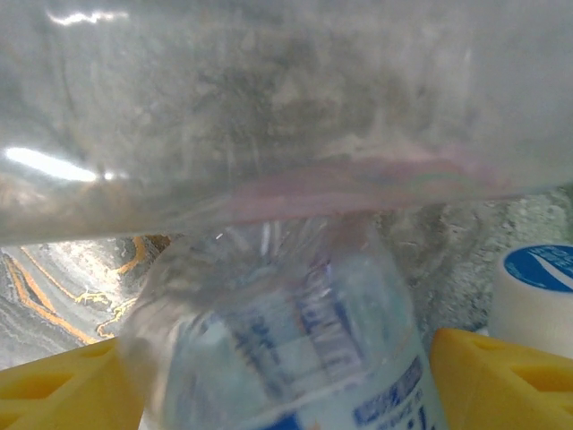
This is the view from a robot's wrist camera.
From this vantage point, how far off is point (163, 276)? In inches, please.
4.0 inches
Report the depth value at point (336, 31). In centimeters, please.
9.5 centimeters
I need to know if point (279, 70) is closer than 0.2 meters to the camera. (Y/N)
Y
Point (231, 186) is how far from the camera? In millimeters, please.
104 millimeters
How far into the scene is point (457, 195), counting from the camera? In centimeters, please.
11.5 centimeters
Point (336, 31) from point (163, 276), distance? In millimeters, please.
84 millimeters
